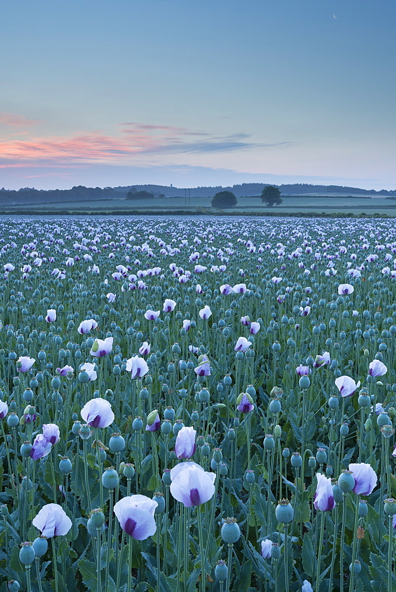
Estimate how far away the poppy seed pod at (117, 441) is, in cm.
191.3
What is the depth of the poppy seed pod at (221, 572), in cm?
170.2
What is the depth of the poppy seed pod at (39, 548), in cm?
160.7
